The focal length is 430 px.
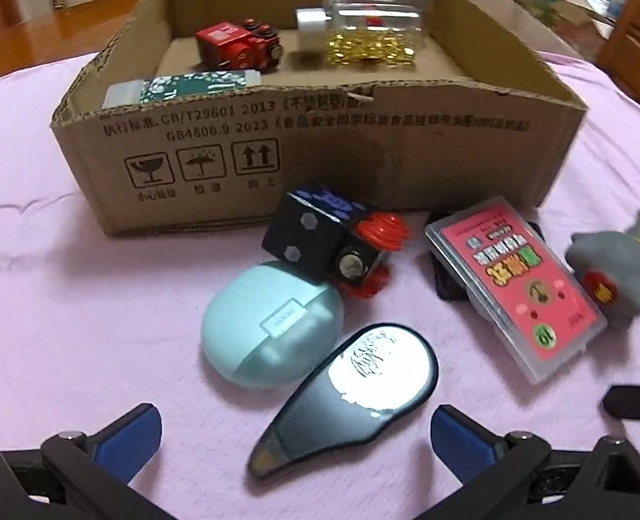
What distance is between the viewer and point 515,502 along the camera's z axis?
0.227 feet

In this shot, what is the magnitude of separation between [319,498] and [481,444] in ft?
0.228

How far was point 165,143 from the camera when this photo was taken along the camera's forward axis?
0.558 feet

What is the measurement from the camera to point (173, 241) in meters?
0.209

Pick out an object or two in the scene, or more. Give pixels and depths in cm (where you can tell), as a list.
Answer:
- red toy train (238,45): 27.3 cm
- green packet (185,86): 20.0 cm
- pink card box (515,288): 17.9 cm
- cardboard box (417,149): 19.0 cm
- black teardrop mirror (352,387)
- clear jar (371,28)

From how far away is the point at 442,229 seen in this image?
0.197 m

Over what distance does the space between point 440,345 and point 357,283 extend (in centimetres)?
4.8

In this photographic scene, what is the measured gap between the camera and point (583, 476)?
6.8cm

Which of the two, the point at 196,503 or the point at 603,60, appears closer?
the point at 196,503

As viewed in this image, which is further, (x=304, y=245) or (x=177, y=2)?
(x=177, y=2)

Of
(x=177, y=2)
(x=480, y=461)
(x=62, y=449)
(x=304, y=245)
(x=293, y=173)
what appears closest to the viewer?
(x=62, y=449)

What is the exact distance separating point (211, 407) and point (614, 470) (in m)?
0.143

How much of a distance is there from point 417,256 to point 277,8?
276 millimetres

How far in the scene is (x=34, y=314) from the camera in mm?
179

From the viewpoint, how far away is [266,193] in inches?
7.93

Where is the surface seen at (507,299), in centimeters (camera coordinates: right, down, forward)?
(8.2, 1.6, 17.6)

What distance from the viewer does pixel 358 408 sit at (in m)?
0.151

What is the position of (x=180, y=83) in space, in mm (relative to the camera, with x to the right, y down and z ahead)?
(-70, -93, 202)
